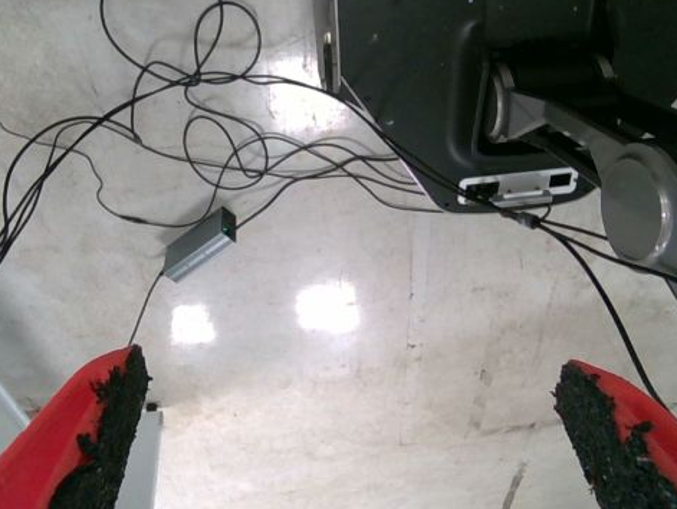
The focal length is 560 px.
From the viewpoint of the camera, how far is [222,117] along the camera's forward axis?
3.969ft

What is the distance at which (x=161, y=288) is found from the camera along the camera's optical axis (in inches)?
61.86

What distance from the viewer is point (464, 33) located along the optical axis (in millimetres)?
842

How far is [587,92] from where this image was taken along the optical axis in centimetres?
76.8

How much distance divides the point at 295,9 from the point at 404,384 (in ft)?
4.611

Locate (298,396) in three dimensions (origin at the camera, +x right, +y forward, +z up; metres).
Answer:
(-0.148, 2.035, -0.512)

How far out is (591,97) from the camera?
754 mm

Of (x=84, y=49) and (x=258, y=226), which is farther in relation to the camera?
(x=258, y=226)

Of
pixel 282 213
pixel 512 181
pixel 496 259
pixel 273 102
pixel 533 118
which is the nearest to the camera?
pixel 533 118

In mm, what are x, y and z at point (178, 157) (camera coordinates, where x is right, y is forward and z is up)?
(-369, 1267, 225)

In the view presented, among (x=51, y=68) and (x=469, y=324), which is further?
(x=469, y=324)

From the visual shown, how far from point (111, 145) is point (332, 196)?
537mm

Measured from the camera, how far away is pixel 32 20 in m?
1.010

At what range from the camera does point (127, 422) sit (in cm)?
8.8

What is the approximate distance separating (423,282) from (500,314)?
32.7 cm

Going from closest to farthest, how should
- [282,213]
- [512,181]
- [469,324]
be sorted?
[512,181] < [282,213] < [469,324]

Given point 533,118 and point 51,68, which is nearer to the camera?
point 533,118

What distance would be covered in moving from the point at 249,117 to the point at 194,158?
0.553ft

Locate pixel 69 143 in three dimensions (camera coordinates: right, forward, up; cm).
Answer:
(-59.7, 119.5, 24.7)

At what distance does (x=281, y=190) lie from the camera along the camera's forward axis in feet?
4.503

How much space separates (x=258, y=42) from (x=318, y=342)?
3.353 feet

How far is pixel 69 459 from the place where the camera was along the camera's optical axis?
0.070 metres

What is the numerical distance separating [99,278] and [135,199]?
1.033ft
